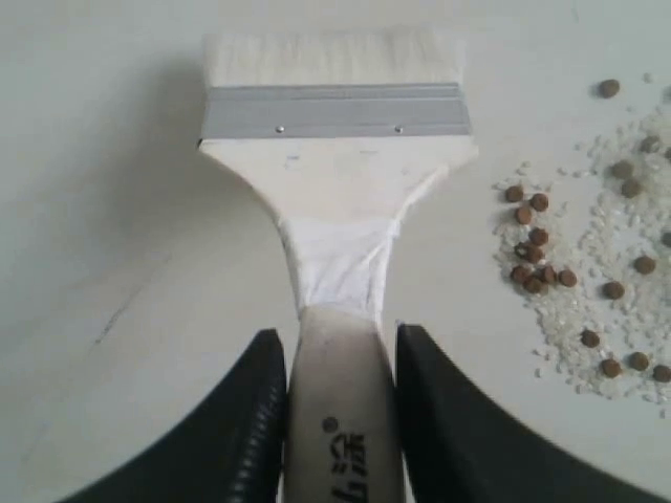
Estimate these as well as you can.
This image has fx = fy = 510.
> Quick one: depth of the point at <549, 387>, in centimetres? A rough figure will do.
24 cm.
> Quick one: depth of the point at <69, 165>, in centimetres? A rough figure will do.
26 cm.
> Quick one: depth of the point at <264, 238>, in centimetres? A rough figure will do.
25 cm.
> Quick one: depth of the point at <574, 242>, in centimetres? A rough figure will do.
23 cm.
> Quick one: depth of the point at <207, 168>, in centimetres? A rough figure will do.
25 cm.
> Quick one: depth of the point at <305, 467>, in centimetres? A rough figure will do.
9 cm.
